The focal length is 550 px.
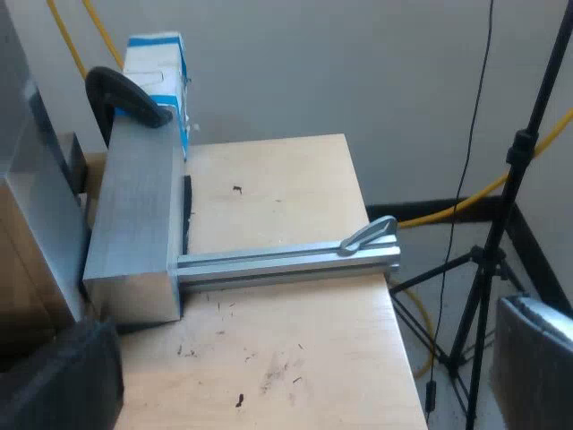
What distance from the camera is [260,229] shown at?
66.5 cm

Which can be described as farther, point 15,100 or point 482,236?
point 482,236

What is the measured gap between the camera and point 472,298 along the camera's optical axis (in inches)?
44.06

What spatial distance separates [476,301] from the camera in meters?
1.119

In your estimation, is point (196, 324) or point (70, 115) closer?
point (196, 324)

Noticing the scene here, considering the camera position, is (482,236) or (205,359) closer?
(205,359)

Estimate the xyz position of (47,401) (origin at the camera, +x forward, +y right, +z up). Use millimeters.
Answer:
(79, -35, -25)

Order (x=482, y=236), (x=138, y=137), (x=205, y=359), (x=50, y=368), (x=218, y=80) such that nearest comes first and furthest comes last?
(x=50, y=368) → (x=205, y=359) → (x=138, y=137) → (x=218, y=80) → (x=482, y=236)

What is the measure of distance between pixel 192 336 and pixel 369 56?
0.922 m

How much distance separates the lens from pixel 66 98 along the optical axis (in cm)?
126.9

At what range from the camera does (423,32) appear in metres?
1.248

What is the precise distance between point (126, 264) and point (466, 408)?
1.015m

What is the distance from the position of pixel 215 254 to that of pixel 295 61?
0.792m

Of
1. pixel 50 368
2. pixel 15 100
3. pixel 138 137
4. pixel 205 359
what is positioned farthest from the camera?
pixel 138 137

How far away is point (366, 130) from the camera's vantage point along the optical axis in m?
1.423

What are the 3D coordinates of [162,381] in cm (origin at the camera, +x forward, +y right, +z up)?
(52.3, -12.5, -14.9)

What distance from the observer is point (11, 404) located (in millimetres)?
73

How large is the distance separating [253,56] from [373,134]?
382 mm

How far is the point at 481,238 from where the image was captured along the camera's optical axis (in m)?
1.688

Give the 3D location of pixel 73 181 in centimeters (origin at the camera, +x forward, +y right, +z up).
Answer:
(66.8, -26.8, 5.3)

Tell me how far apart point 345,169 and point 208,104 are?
67.6 centimetres

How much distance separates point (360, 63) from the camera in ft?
4.222

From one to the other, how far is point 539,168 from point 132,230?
1.231 m
